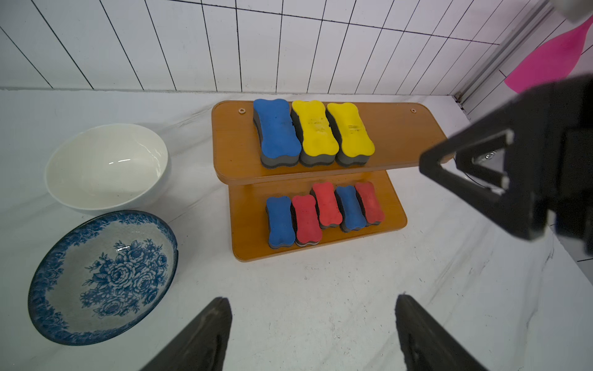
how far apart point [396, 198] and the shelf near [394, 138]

approximately 16.0 cm

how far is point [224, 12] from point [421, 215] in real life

approximately 48.1 cm

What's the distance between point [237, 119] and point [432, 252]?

approximately 36.8 cm

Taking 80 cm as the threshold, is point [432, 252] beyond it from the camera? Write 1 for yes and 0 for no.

0

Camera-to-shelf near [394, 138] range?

approximately 25.9 cm

